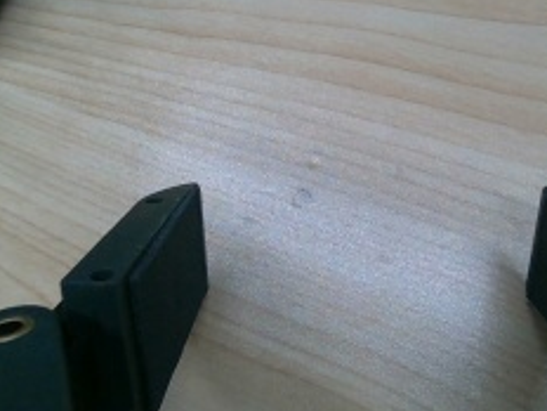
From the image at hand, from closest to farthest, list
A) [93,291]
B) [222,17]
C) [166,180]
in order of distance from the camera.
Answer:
[93,291] → [166,180] → [222,17]

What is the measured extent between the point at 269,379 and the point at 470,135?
0.073m

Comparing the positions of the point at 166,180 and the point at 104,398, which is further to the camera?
the point at 166,180

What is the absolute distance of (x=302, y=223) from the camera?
0.375ft

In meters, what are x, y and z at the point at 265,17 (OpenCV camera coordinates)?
(-0.002, -0.053, 0.144)

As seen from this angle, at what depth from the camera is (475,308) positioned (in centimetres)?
10.2

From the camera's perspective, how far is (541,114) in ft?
0.403

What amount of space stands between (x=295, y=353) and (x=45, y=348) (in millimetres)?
52

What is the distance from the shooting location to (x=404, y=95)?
0.128m

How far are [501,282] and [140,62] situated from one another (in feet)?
0.345

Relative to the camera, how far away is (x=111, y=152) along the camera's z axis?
0.127 m

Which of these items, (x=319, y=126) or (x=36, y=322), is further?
(x=319, y=126)

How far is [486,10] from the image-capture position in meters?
0.140

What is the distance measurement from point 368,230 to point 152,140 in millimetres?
57

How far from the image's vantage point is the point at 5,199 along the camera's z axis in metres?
0.123

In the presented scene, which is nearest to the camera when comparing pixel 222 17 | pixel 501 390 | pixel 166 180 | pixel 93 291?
pixel 93 291

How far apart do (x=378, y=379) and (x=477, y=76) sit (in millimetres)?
82

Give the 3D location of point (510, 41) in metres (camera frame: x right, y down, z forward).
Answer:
(0.065, -0.045, 0.135)

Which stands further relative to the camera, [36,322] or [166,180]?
[166,180]

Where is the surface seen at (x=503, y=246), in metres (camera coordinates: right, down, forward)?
(0.050, 0.009, 0.108)

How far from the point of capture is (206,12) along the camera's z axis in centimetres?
14.6

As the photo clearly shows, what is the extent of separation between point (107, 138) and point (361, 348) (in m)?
0.078

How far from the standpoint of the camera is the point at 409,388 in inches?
3.81
